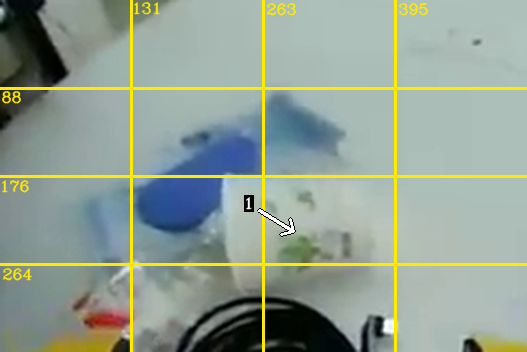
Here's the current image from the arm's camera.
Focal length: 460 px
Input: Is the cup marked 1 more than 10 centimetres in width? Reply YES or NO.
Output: NO
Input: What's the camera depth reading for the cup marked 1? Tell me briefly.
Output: Measured from the camera, the cup marked 1 is 24 centimetres away.
